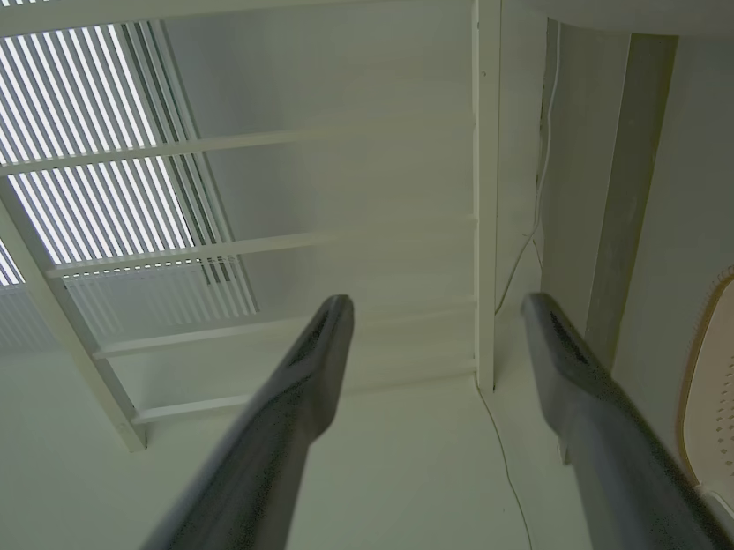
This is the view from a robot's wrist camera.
[request] From the camera, how far is the spot at pixel (139, 169) in centimeters?
[reply] 83.1 cm
[request] Determine whether the spot at pixel (59, 1) is positioned at a distance of less than 30 cm from the camera.
[reply] no
[request] Depth to the spot at pixel (195, 150), please. Report lengths in centimeters.
[reply] 76.6 cm
[request] Looking at this photo, is the spot at pixel (572, 71) farther from the camera than the spot at pixel (532, 276)?
[reply] no
